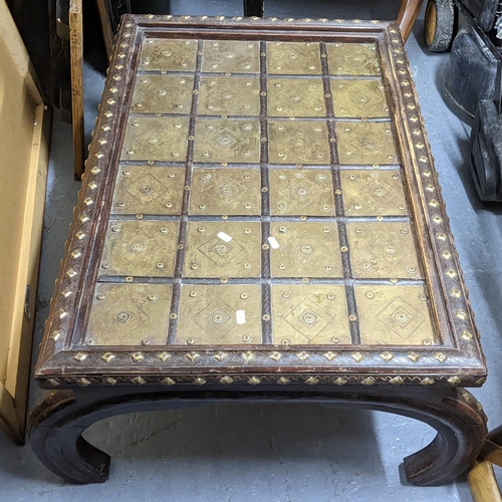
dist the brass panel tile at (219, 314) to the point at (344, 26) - 0.71 m
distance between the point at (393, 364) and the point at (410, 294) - 0.13 m
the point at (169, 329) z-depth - 1.19 m
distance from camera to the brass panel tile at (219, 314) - 1.21 m
